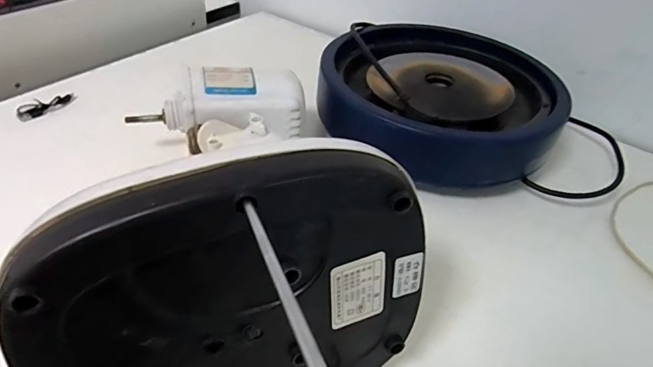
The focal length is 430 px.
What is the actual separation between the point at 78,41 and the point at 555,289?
0.732 meters

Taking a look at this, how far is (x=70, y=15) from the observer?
63.1 centimetres

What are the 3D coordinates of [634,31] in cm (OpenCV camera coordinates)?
(41.2, -20.3, 57.3)

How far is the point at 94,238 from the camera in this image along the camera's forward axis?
0.180m

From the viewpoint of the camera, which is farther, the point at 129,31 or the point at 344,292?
the point at 129,31

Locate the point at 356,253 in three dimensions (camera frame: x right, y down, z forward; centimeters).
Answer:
(1.7, 3.9, 24.1)

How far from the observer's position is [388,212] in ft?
0.759

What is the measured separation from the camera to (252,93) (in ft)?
1.497

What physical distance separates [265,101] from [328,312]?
0.868 feet

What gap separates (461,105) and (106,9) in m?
0.558

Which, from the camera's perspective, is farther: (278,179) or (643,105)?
(643,105)

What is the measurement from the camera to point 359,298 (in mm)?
258

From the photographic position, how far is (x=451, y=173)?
46.3 cm

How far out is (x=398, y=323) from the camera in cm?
29.1

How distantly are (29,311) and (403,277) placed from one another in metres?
0.191

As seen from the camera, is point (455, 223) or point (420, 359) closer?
point (420, 359)

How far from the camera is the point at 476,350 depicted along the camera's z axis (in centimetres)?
35.1

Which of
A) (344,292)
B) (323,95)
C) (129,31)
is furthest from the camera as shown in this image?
(129,31)

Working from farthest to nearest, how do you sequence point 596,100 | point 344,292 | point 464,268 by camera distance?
point 596,100, point 464,268, point 344,292

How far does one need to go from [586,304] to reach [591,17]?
17.95 inches

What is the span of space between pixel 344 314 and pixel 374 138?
0.857 ft

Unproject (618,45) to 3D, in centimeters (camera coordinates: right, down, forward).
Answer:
(40.1, -19.0, 58.9)

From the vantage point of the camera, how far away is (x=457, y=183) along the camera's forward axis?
466 millimetres
